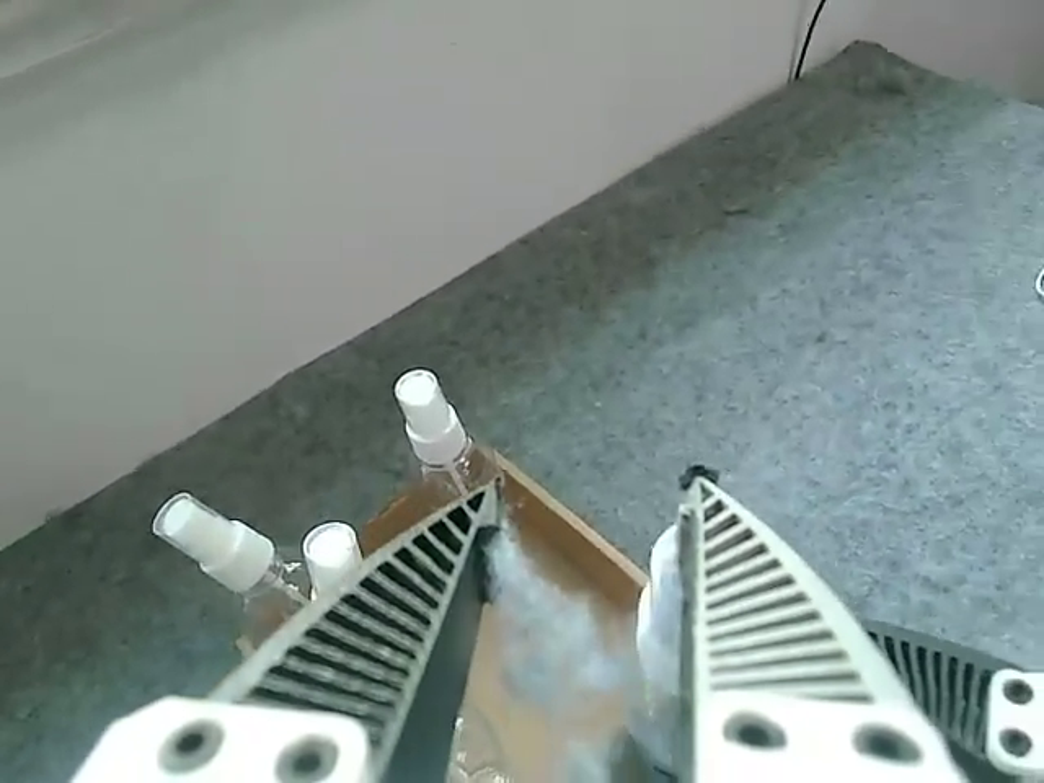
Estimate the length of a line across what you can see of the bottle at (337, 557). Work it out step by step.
Real span ~ 1.7 cm
Opposite edges: (306, 563), (361, 554)
Span in the image = sqrt((361 - 306)**2 + (563 - 554)**2) = 56 px
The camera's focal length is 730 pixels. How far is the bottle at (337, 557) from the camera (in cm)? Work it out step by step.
Depth = focal length * real span / span in the image = 730 * 1.7 / 56 = 22.2 cm
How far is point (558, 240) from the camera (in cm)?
55.1
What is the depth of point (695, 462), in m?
0.408
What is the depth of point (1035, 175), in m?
0.509
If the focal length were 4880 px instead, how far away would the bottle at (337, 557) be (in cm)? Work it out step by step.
Depth = focal length * real span / span in the image = 4880 * 1.7 / 56 = 148.1 cm
